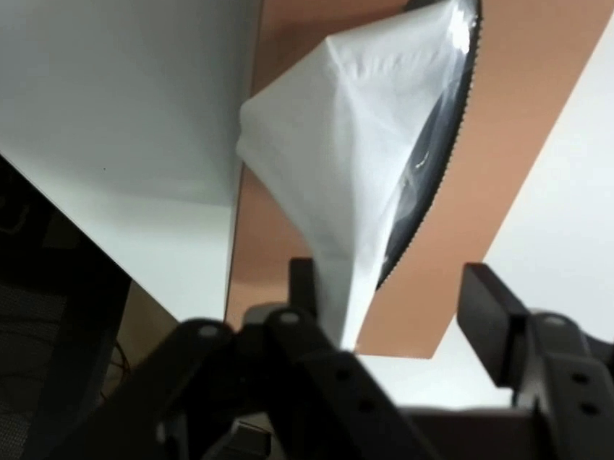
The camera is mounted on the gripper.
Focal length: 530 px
[INFO] farther one between pixel (x=606, y=170) and pixel (x=50, y=58): pixel (x=606, y=170)
[INFO] estimated 3D distance, the tissue at (x=346, y=142) to pixel (x=345, y=44): 0.030 m
[INFO] pixel (x=14, y=302) vs the tissue at (x=346, y=142) farther: pixel (x=14, y=302)
[INFO] farther from lens, pixel (x=63, y=398) or pixel (x=345, y=44): pixel (x=63, y=398)
[INFO] viewer distance to pixel (x=171, y=218): 0.373 m
[INFO] point-to-point distance pixel (x=14, y=302)–pixel (x=435, y=151): 0.419 m
[INFO] pixel (x=435, y=151) depth estimate: 0.203 m
